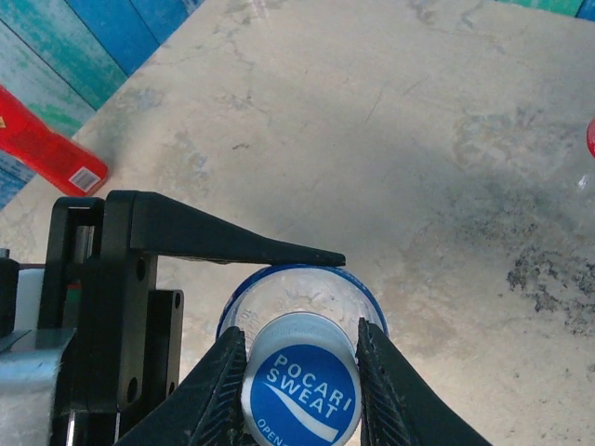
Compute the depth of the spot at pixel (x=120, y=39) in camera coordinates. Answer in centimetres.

59.1 centimeters

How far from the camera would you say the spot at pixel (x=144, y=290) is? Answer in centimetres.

13.0 centimeters

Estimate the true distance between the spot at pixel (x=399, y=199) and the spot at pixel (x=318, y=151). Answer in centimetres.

11.0 centimeters

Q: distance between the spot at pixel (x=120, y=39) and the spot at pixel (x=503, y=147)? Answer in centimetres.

59.1 centimeters

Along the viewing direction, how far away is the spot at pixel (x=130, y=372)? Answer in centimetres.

12.0 centimeters

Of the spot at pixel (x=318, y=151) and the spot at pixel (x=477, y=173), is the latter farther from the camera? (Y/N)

N

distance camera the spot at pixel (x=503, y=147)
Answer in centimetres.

37.3 centimeters

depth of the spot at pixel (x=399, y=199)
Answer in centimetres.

37.7 centimeters

